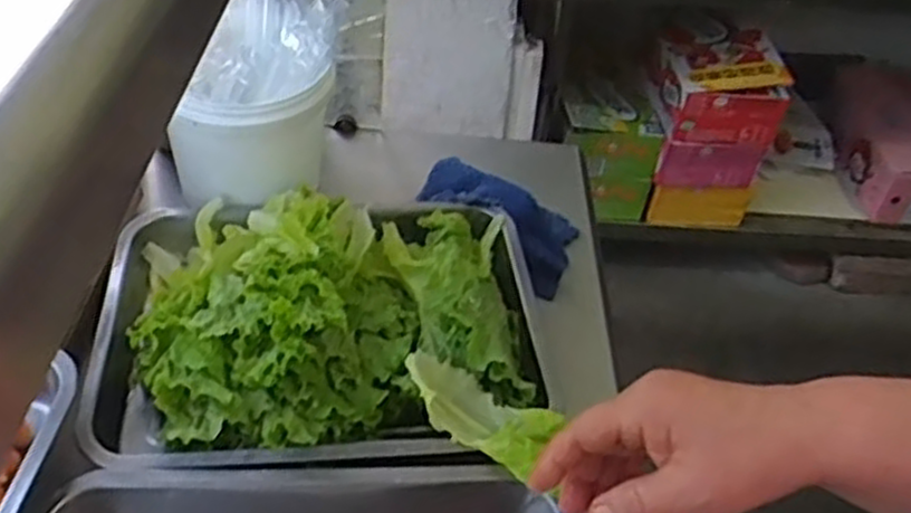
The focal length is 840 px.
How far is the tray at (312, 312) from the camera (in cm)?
66.9
